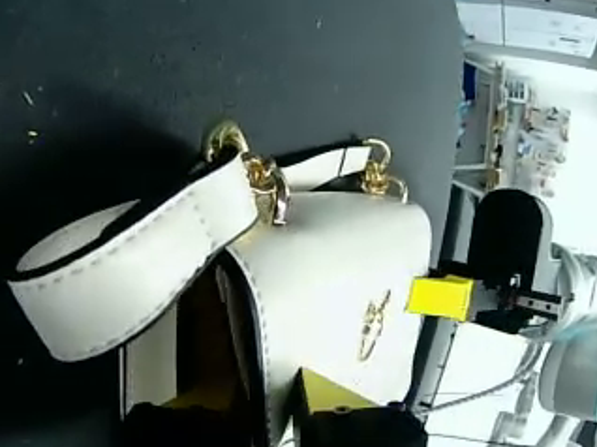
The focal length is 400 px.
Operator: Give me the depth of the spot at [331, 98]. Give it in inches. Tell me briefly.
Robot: Along the camera's viewing axis, the spot at [331, 98] is 7.6 in out.
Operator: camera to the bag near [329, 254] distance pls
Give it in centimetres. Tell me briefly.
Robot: In this image, the depth of the bag near [329, 254] is roughly 12.8 cm.
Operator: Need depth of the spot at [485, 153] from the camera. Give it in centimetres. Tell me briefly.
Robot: The distance from the camera to the spot at [485, 153] is 447.2 cm.
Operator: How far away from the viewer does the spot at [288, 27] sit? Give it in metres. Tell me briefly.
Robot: The spot at [288, 27] has a depth from the camera of 0.149 m.
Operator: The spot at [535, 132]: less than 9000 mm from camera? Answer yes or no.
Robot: yes
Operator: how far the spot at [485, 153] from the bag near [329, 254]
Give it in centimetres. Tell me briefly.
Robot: The distance separating the spot at [485, 153] and the bag near [329, 254] is roughly 499.3 cm.
